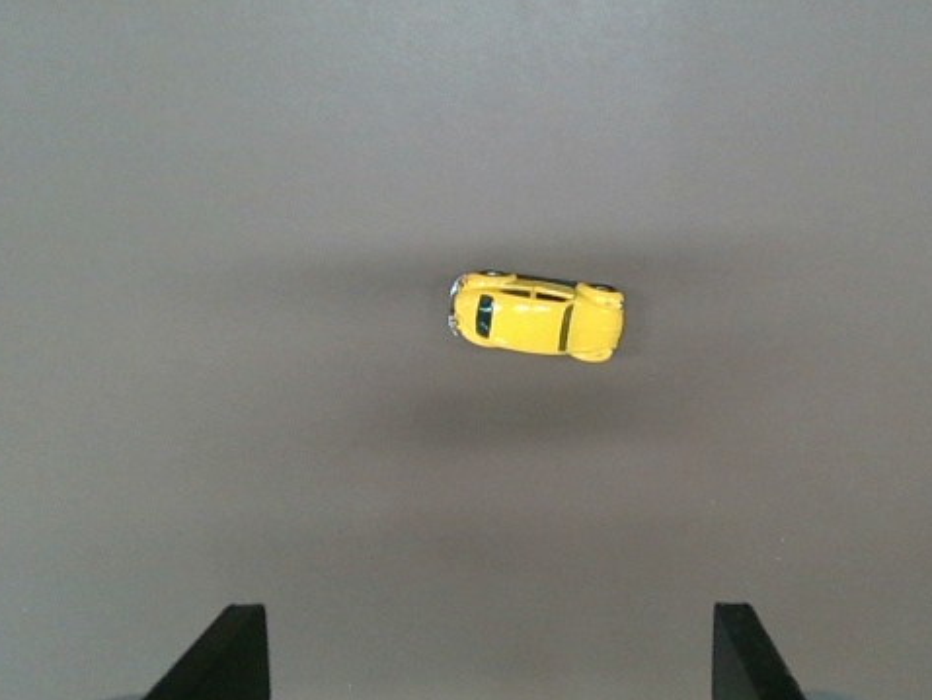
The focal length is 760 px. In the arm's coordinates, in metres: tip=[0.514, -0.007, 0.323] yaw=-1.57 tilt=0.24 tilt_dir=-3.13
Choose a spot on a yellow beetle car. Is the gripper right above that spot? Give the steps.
Yellow beetle car: at (527, 314)
Going straight down, the gripper lands at: (520, 262)
Offset right in the picture ~ 0.004 m
Offset up in the picture ~ -0.023 m
Picture right, in the arm's axes = (cos(yaw), sin(yaw)) = (cos(-1.57), sin(-1.57)) = (0.001, -1.000)
Picture up, in the arm's axes = (-sin(yaw), cos(yaw)) = (1.000, 0.001)
Move = offset right * picture right + offset up * picture up = 0.004 * (0.001, -1.000) + (-0.023) * (1.000, 0.001) = (-0.023, -0.004) m
Target = tip + move = (0.514, -0.007) + (-0.023, -0.004) = (0.491, -0.011) m
Length of the move = sqrt((-0.023)**2 + (-0.004)**2) = 0.023 m
Lined up (within 0.02 m)? 0.023 >= 0.02, so no
